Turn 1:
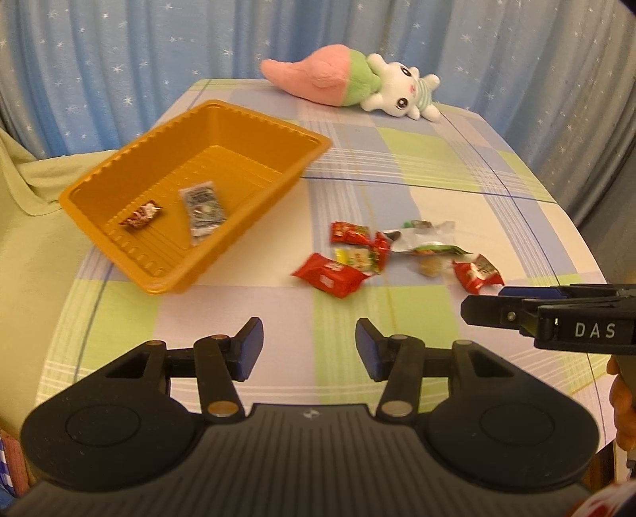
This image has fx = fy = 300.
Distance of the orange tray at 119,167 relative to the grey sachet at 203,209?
~13.1 centimeters
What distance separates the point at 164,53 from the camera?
~61.4 centimeters
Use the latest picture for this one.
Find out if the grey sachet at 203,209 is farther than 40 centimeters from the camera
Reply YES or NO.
NO
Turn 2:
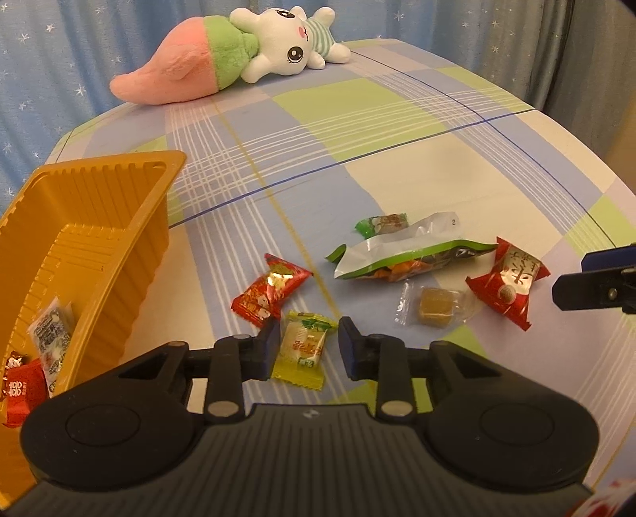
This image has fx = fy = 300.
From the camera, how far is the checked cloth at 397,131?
~29.3 centimeters
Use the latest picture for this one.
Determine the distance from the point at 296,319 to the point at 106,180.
~19.0 centimeters
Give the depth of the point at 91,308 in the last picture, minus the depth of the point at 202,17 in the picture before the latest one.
-43.0 centimeters
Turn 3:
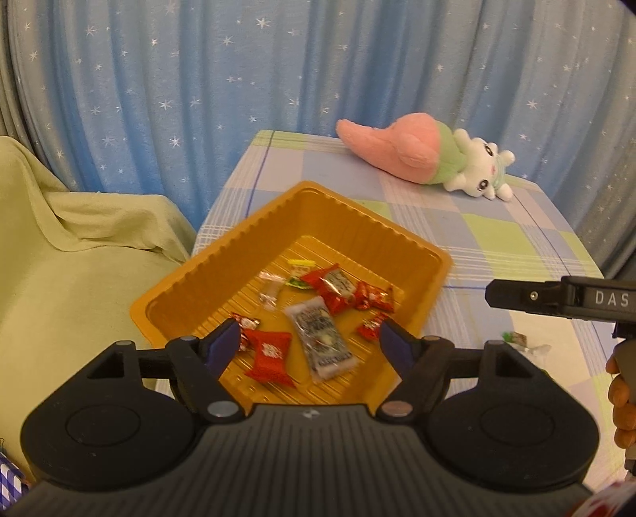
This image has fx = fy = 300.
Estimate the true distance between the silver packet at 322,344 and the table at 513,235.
~44.5 centimeters
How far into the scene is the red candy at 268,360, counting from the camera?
~24.7 centimeters
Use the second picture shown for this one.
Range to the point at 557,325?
~15.3 centimeters
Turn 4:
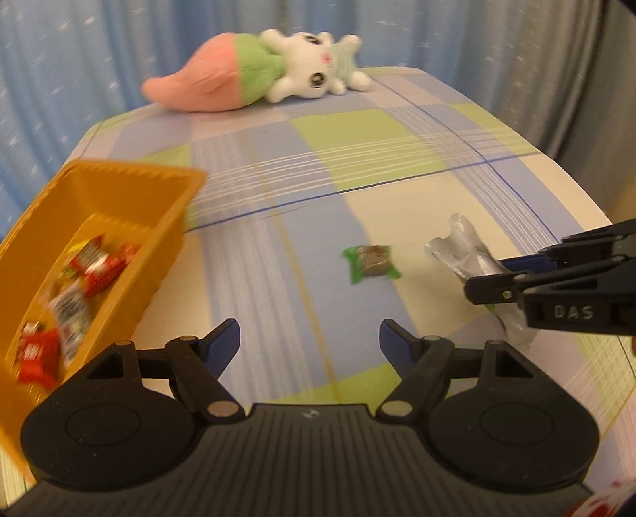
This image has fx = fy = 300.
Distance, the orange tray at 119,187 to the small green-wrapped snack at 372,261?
~25.4 centimeters
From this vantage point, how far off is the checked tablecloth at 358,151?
~35.0 centimeters
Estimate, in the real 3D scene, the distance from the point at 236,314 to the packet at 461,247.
~17.5 centimeters
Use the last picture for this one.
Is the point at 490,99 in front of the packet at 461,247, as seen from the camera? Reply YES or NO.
NO
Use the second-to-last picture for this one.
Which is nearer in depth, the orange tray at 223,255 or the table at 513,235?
the orange tray
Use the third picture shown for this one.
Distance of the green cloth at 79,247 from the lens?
~77.1 centimeters
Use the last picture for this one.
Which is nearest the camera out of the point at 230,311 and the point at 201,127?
the point at 230,311
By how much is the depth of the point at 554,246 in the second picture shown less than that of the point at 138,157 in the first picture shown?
12.8 centimeters
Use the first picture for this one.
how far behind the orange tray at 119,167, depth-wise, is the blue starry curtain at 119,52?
~25.5 centimeters
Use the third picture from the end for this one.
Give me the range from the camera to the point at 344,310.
~18.0 centimeters
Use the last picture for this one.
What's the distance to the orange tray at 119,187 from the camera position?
~25.2 centimeters
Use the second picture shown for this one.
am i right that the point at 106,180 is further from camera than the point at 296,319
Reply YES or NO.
YES
